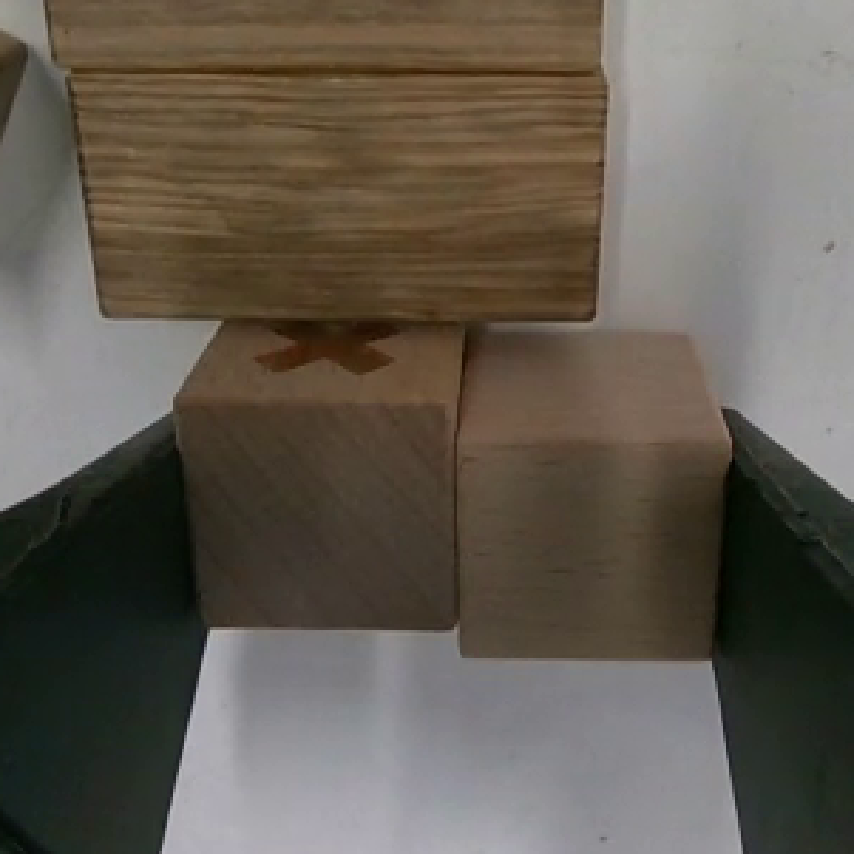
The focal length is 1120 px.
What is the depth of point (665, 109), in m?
0.136
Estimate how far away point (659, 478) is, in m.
0.122
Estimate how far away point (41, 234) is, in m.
0.143
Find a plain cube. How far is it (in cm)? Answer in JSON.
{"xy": [597, 444], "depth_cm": 12.1}
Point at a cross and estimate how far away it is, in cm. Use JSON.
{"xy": [344, 344], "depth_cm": 13.3}
